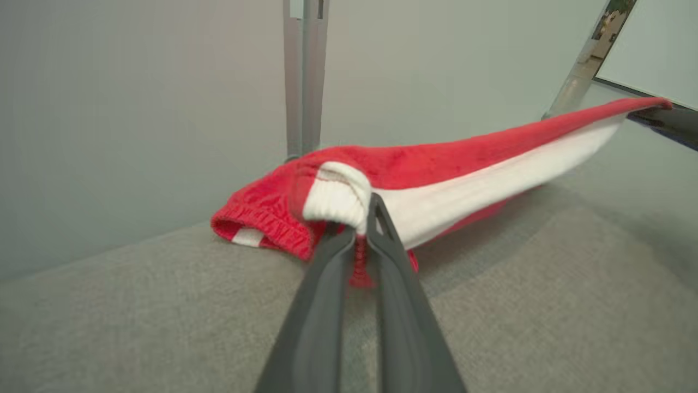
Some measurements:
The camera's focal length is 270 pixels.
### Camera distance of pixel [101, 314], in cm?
About 14 centimeters

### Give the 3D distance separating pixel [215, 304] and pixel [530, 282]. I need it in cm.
About 21 centimeters

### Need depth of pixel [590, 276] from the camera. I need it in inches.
About 8 inches

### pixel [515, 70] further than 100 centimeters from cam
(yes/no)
No

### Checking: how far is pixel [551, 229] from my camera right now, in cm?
About 24 centimeters

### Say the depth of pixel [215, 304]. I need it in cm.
About 15 centimeters

